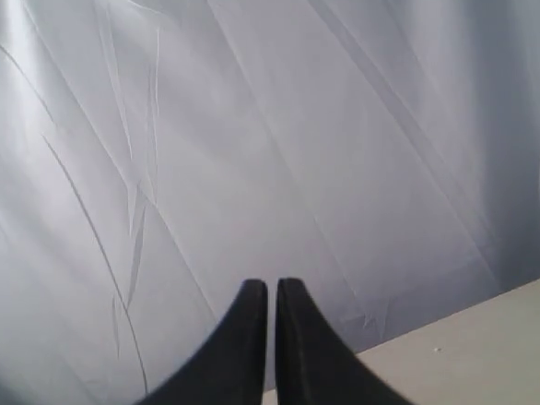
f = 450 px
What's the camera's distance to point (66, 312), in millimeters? Somewhere near 872 mm.
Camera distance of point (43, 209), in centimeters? 83 cm.
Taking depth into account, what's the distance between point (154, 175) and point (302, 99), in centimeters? Straight line: 29 cm.
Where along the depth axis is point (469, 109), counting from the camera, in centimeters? 71 cm or so.
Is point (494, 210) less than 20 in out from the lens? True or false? false
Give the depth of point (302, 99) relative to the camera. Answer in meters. Looks like 0.73 m.
